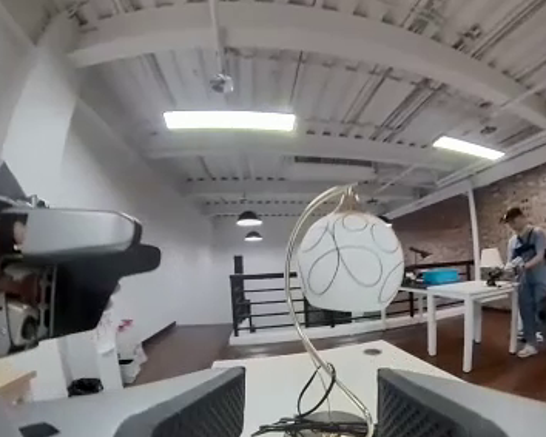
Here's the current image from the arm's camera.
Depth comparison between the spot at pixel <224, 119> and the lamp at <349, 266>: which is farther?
That's the spot at pixel <224, 119>.
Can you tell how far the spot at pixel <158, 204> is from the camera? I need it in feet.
It's about 12.2ft away.
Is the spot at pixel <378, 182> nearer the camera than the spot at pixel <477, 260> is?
Nope
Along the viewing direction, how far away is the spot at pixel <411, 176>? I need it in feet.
Depth: 14.2ft.
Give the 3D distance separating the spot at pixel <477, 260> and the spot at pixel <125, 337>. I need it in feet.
Straight line: 18.4ft.
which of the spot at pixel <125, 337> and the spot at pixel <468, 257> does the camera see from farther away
Looks like the spot at pixel <468, 257>.
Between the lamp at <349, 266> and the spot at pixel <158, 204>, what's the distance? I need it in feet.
Approximately 13.2ft.
